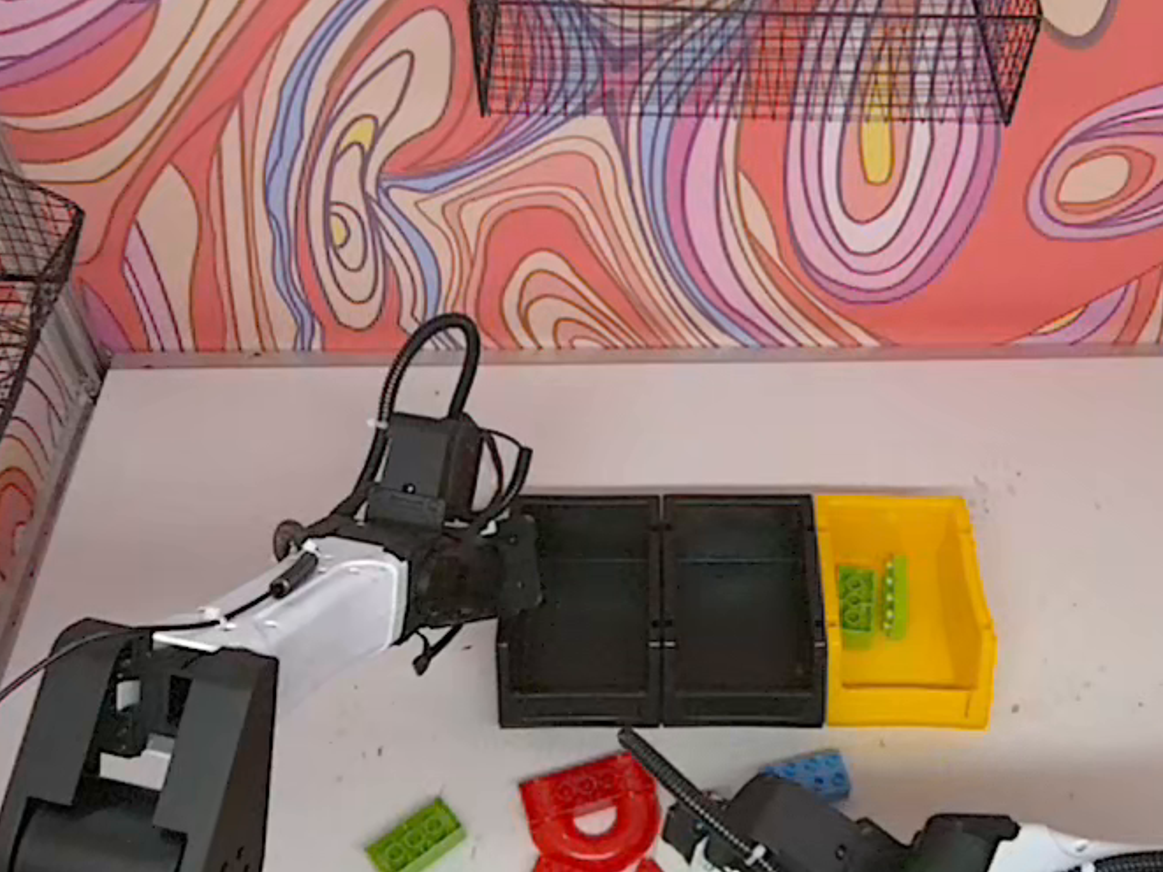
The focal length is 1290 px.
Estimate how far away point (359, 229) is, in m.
1.171
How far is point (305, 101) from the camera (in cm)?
107.8
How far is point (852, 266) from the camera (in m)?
1.219
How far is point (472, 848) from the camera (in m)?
0.918
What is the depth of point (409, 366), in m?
0.808
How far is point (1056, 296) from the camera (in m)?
1.247
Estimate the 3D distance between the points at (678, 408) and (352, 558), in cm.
61.0
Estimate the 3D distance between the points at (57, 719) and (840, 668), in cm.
56.5
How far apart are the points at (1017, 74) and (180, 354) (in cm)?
83.7
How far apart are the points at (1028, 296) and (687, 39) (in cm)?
42.7
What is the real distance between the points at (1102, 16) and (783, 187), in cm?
29.2
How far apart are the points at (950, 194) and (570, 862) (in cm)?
67.2
